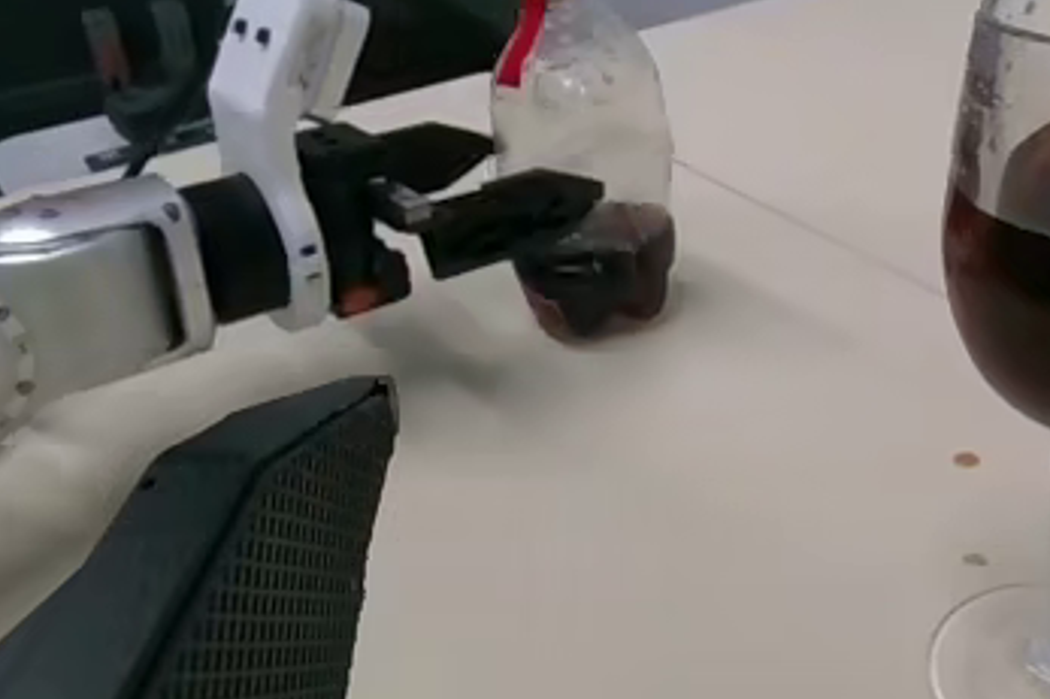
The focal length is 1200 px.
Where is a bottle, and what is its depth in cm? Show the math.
Position in the image: (579, 89)
Endpoints: (497, 141), (666, 123)
Size in pixels = √((666 − 497)² + (141 − 123)²) = 170 px
True size ≈ 6.5 cm
Depth = focal length × true size ÷ size in pixels = 1200 × 6.5 ÷ 170 = 45.9 cm
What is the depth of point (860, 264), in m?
0.511
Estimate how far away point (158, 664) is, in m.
0.061
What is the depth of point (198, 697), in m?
0.064
